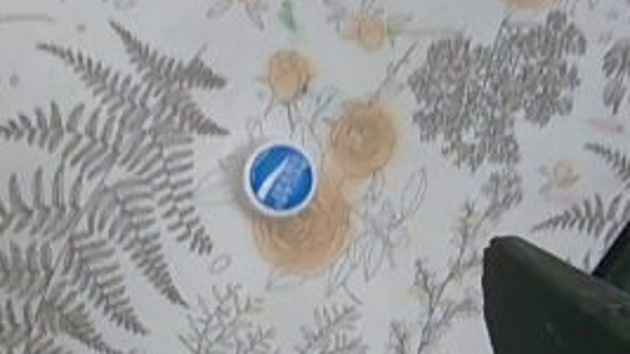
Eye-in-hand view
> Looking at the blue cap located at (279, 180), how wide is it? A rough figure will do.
Close to 3 cm.
